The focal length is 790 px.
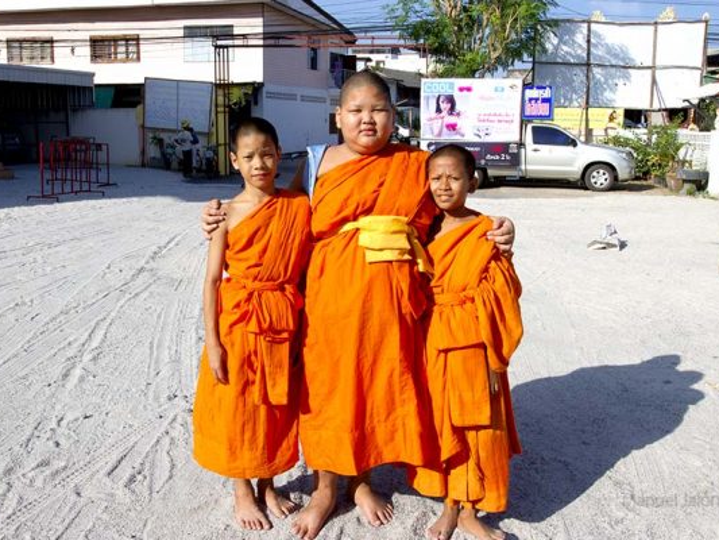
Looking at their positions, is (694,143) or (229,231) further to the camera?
(694,143)

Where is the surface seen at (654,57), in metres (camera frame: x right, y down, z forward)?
(9.17, -6.59, 24.53)

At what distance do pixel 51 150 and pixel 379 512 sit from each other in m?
13.0

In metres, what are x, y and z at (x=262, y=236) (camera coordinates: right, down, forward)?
(-0.34, -0.12, 2.76)

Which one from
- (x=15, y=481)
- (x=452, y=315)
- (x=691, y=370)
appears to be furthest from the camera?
(x=691, y=370)

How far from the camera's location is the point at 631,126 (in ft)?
80.8

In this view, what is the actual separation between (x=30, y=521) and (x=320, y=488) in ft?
3.55

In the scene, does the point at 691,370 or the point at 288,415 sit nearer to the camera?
the point at 288,415

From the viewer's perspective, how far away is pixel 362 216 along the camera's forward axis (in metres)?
2.71

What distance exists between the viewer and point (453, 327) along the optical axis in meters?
2.73

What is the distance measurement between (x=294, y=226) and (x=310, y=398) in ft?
2.05

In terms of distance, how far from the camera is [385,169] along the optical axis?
9.04 feet

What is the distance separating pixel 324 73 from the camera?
3165 centimetres

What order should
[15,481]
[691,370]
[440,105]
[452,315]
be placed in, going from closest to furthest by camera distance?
1. [452,315]
2. [15,481]
3. [691,370]
4. [440,105]

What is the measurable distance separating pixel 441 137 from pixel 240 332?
15761mm

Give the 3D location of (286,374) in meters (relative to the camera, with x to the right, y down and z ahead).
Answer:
(-0.26, 0.37, 2.80)

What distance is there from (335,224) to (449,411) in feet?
2.51

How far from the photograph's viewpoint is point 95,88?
27967 millimetres

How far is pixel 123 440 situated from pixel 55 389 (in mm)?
873

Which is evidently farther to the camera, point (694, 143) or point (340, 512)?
point (694, 143)

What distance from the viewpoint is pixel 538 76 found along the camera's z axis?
24.5m

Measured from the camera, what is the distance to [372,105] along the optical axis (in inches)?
108

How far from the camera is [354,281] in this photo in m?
2.69
